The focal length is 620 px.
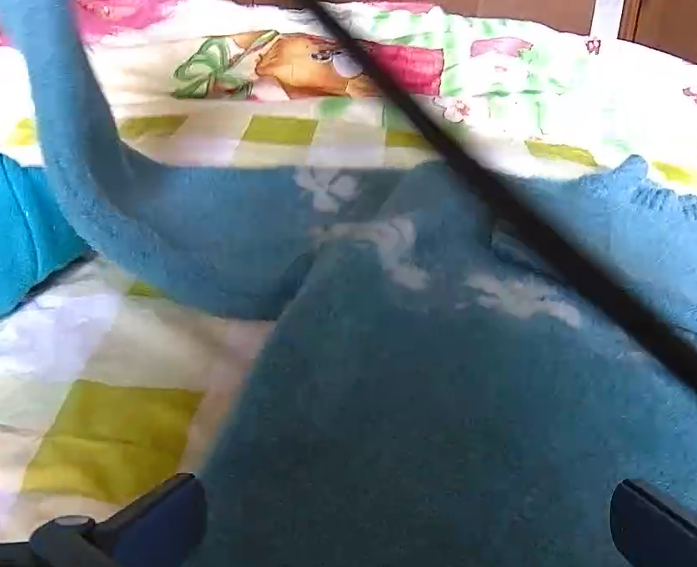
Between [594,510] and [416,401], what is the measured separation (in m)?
0.070

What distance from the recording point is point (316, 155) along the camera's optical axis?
43.2 cm

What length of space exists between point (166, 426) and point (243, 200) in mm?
163

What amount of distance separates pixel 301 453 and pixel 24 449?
0.099m

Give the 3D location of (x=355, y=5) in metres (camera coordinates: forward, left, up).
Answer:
(0.907, -0.003, 0.435)

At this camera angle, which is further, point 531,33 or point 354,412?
point 531,33

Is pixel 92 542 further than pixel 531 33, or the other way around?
pixel 531 33

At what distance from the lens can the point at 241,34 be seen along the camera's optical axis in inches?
24.32

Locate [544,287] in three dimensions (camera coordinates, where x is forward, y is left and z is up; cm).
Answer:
(28.1, -9.1, -0.1)

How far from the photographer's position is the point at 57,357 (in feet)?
0.754

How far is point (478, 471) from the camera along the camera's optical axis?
0.597 ft

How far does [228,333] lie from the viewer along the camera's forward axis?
246 mm

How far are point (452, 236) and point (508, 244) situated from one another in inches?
1.13

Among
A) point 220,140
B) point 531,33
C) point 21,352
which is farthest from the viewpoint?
point 531,33

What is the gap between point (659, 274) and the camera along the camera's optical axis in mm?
302

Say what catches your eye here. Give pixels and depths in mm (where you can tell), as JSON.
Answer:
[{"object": "black cable", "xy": [569, 251]}, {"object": "teal fleece garment", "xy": [444, 391], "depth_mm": 212}]

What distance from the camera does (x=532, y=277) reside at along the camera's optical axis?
288 millimetres

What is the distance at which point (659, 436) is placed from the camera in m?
0.201
